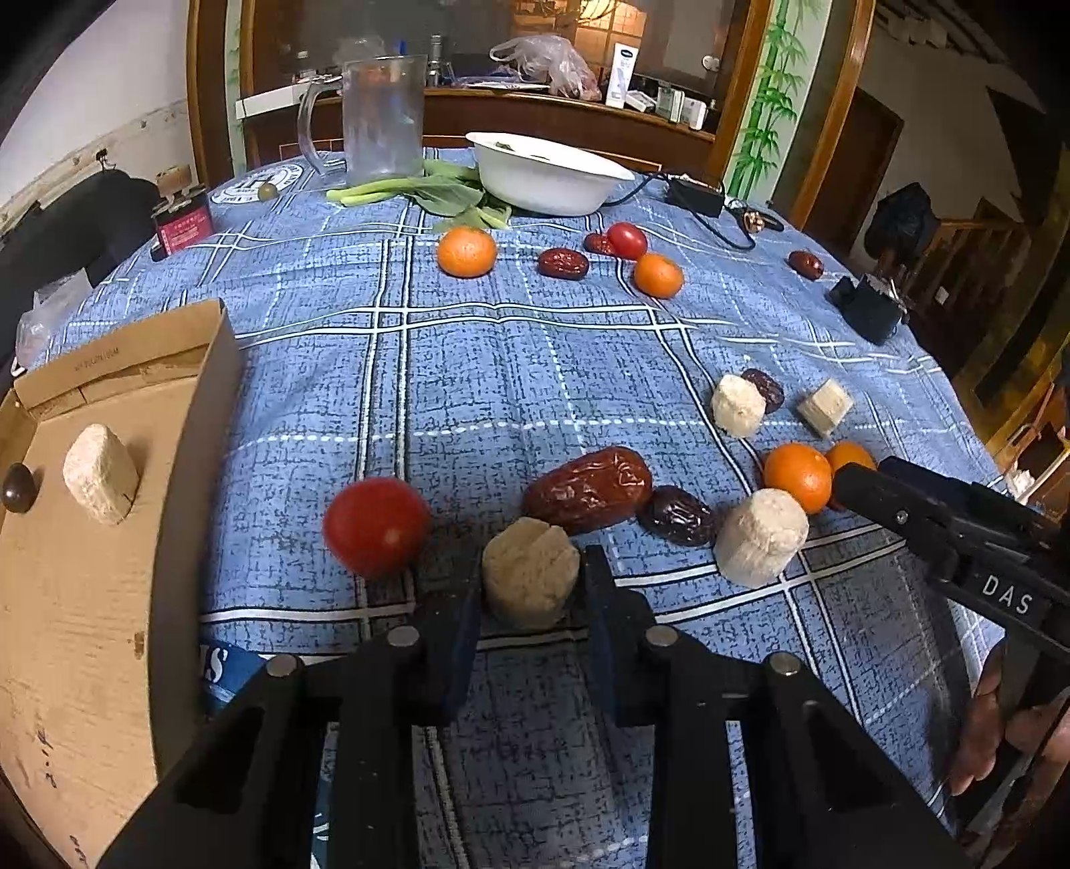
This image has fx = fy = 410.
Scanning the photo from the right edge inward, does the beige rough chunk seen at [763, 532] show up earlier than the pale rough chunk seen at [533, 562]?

yes

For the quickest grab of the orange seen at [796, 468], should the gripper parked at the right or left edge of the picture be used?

right

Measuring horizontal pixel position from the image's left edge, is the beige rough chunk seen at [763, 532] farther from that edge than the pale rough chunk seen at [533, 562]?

yes

